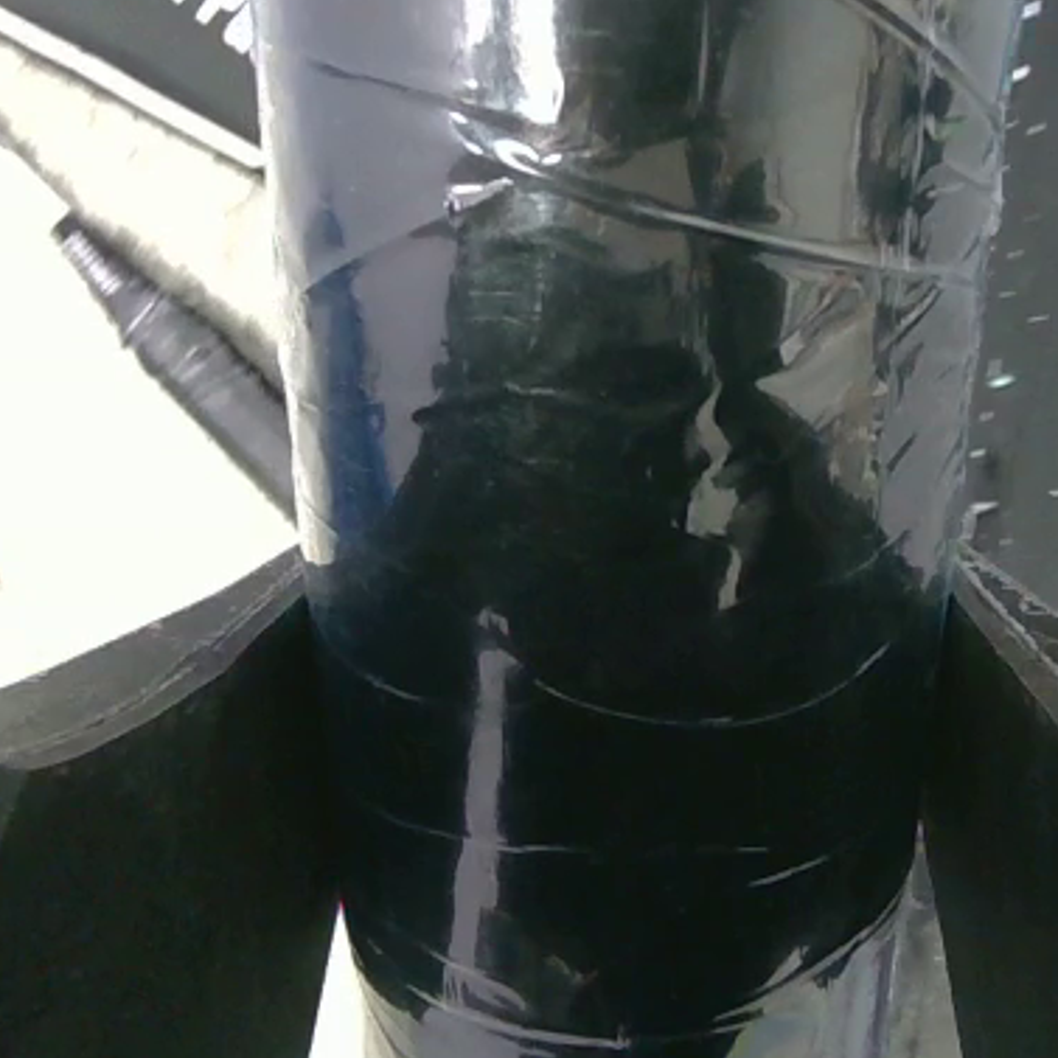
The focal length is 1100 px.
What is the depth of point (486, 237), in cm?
7.7
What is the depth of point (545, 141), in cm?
7.5
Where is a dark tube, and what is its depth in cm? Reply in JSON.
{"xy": [632, 12], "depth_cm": 7.2}
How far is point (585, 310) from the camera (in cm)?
7.9
